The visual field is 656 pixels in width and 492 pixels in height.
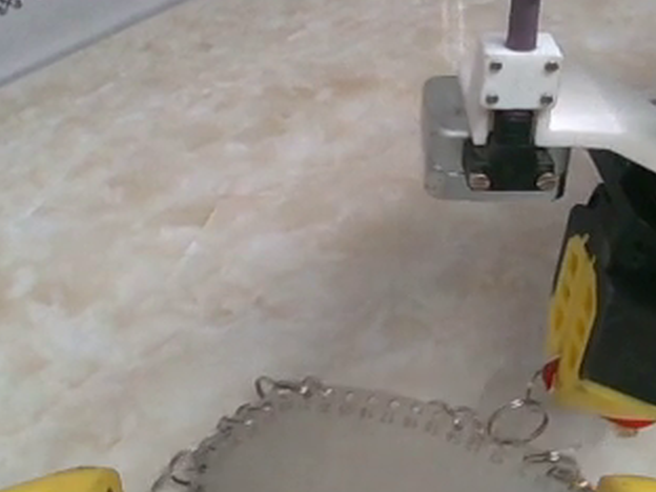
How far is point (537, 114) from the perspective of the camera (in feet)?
0.701

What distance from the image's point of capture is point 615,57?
571mm

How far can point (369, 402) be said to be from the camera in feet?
1.209

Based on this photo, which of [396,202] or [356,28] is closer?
[396,202]

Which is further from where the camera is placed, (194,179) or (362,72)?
(362,72)

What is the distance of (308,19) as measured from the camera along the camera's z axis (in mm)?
669

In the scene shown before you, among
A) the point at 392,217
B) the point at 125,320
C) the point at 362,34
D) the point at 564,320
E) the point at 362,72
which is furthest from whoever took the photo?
the point at 362,34

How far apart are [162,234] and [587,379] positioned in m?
0.292

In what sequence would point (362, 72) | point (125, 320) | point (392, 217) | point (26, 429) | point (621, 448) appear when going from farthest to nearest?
point (362, 72) → point (392, 217) → point (125, 320) → point (26, 429) → point (621, 448)

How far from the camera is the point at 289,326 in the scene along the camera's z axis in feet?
1.383

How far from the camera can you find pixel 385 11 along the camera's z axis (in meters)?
0.663

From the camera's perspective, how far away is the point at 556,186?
226mm

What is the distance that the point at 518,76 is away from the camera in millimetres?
205

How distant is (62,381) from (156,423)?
2.37 inches

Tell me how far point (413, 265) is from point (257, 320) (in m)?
0.087

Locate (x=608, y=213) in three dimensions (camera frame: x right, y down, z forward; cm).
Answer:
(8.8, -1.0, 25.7)

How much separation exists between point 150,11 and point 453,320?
0.477m

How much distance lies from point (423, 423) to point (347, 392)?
0.141ft

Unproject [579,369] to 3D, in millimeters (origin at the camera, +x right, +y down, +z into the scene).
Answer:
(80, 39, 264)

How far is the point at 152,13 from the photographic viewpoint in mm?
749

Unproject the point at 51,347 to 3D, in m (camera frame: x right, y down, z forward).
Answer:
(-0.141, 0.052, 0.430)

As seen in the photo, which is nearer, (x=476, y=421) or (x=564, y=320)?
(x=564, y=320)

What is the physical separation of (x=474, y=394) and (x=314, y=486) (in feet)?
0.281
